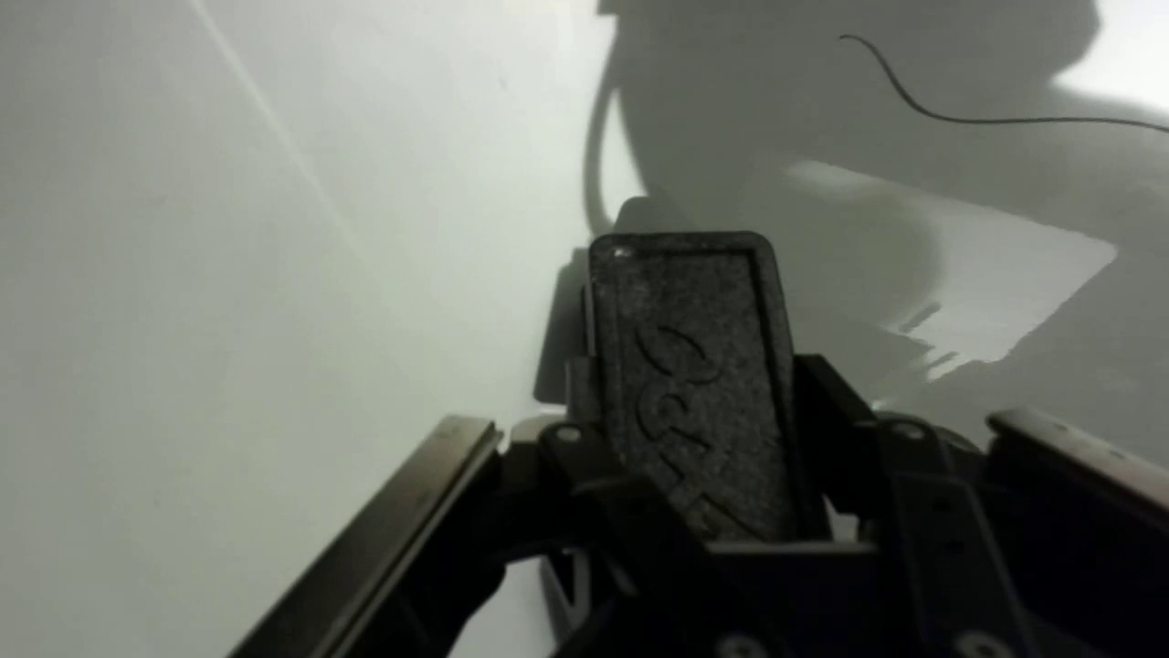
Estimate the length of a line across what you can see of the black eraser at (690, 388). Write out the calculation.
Actual size ≈ 4.4 cm
Opposite edges: (602, 405), (792, 369)
Size in the image = √((792 − 602)² + (405 − 369)²) = 193 px
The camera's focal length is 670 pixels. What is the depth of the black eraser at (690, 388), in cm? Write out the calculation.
Distance = focal length × actual size / size in the image = 670 × 4.4 / 193 = 15.3 cm
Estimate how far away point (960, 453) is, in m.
0.13
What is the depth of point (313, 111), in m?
0.28
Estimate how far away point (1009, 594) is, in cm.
7.8
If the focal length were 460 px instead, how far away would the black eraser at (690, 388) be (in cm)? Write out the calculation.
Distance = focal length × actual size / size in the image = 460 × 4.4 / 193 = 10.5 cm
